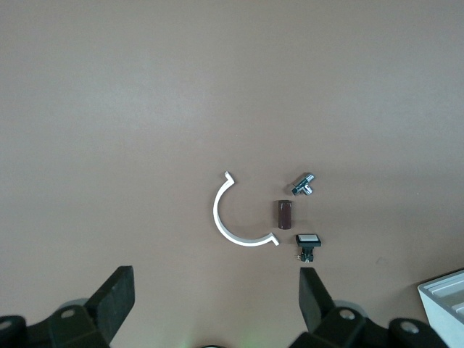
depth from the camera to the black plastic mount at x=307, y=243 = 61.9 centimetres
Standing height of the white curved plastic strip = 2.0 centimetres
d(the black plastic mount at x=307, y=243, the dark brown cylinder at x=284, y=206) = 9.8 centimetres
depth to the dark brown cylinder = 61.3 centimetres
